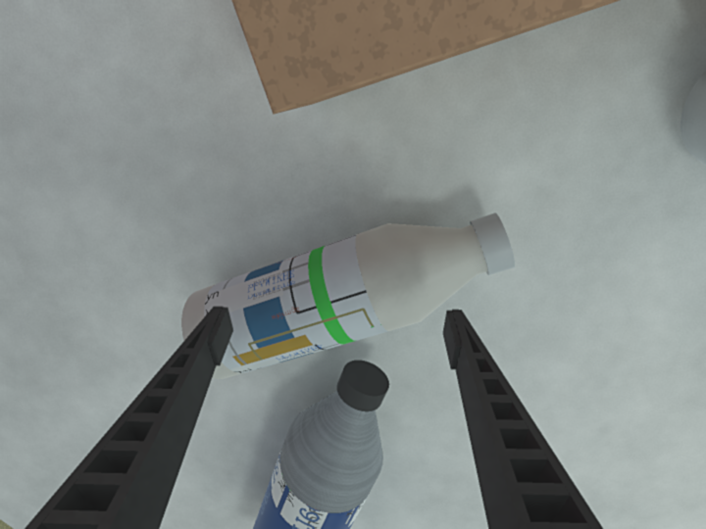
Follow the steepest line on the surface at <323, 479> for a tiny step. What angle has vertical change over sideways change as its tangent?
about 29 deg
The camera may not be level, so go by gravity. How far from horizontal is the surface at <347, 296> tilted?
about 19 deg
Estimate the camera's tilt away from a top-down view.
about 25 deg
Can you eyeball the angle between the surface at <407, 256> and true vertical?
about 44 deg
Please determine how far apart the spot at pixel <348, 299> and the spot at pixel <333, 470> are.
about 11.5 centimeters
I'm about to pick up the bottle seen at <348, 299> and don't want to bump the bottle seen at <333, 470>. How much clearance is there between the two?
about 1.9 centimeters
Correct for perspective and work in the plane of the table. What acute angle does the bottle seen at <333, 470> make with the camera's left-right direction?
about 72 deg
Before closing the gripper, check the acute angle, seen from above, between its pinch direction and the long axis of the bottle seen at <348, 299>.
about 22 deg
